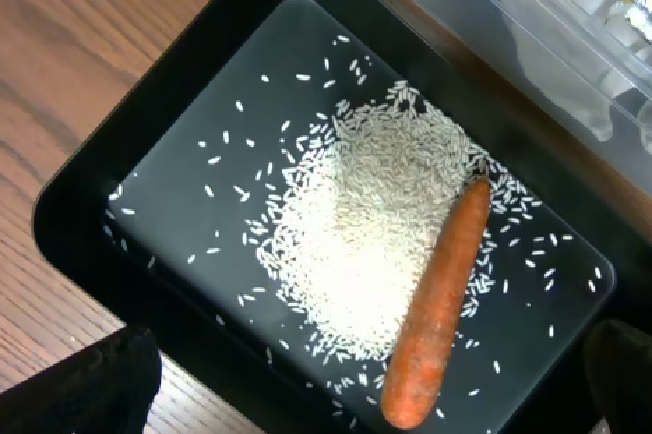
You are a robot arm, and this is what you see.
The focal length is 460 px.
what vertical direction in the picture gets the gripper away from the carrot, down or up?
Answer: Up
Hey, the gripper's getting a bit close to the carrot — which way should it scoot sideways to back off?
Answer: Left
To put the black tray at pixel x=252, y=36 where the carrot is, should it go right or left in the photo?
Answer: Right
